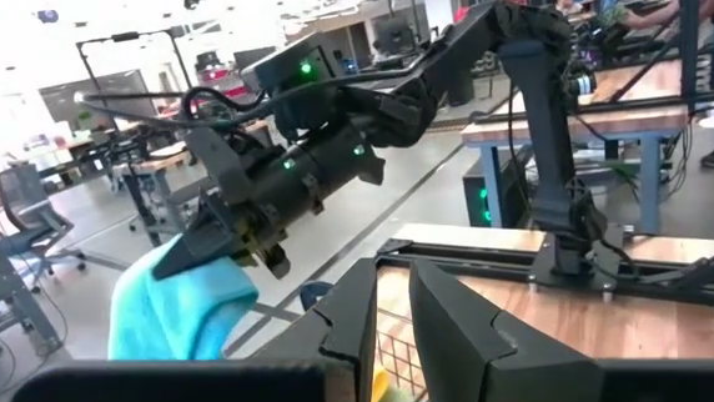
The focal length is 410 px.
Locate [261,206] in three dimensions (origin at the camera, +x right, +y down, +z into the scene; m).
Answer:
(-0.076, 0.005, 0.321)

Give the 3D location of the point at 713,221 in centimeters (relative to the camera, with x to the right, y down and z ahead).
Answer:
(188.1, 10.9, 208.9)

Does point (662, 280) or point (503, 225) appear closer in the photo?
point (662, 280)

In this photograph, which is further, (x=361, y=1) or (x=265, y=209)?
(x=361, y=1)

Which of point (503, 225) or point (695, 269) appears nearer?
point (695, 269)

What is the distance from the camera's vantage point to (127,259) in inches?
147.05

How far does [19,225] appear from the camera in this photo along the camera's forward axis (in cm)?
348.0

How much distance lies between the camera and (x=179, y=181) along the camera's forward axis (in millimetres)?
3673

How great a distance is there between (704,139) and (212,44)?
14.837 feet

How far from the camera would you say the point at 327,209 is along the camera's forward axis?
3780 mm

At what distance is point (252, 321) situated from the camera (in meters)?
2.409

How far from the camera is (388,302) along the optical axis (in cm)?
74.8

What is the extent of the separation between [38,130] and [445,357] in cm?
523.8

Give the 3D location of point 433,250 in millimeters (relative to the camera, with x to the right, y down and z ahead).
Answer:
(163, 105, 857)

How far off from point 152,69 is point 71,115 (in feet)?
3.531

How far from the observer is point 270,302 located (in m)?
2.555

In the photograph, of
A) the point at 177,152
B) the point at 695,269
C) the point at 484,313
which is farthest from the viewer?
the point at 177,152

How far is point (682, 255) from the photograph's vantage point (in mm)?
624

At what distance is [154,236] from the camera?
386.6 centimetres

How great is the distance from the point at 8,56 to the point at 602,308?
515.2 centimetres

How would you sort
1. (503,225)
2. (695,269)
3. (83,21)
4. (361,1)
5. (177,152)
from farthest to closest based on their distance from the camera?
(361,1), (83,21), (177,152), (503,225), (695,269)

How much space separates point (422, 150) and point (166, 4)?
319.3 cm

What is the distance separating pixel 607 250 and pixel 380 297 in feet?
1.304
